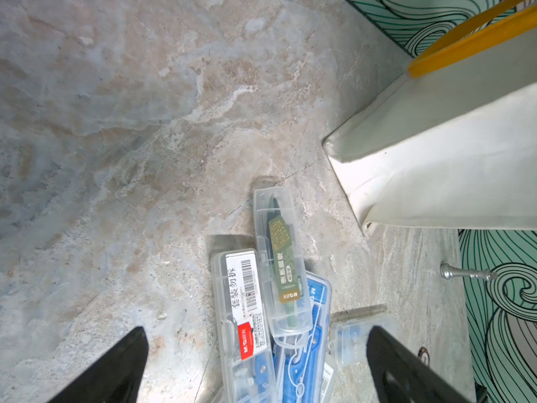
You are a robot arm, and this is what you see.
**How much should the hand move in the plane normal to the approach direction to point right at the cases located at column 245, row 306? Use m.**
left by 0.010 / down by 0.070

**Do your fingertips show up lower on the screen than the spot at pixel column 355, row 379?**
nope

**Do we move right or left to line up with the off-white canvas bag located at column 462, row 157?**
right

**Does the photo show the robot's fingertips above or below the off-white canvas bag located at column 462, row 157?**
below

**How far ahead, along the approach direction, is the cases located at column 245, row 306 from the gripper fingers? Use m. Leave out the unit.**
0.072

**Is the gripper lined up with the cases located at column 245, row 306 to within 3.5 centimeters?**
nope

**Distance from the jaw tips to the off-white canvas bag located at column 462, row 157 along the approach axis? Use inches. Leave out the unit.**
6.4

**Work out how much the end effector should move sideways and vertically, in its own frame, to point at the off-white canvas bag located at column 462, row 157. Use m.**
right by 0.209 / up by 0.026

